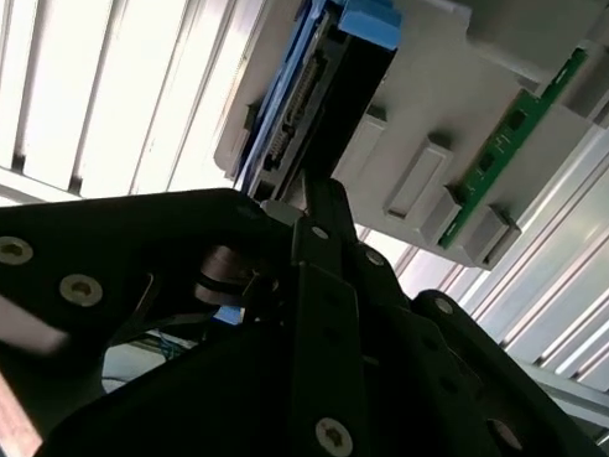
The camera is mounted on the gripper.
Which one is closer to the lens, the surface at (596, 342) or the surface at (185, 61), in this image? surface at (185, 61)
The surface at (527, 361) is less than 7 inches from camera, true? no
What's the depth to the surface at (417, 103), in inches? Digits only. 11.8
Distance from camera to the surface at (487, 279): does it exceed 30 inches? no
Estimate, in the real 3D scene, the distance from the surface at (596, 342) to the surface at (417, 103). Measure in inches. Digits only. 10.4
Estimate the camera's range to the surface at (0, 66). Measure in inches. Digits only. 11.4
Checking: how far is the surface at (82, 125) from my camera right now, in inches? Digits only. 12.2
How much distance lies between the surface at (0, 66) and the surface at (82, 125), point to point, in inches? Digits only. 2.3
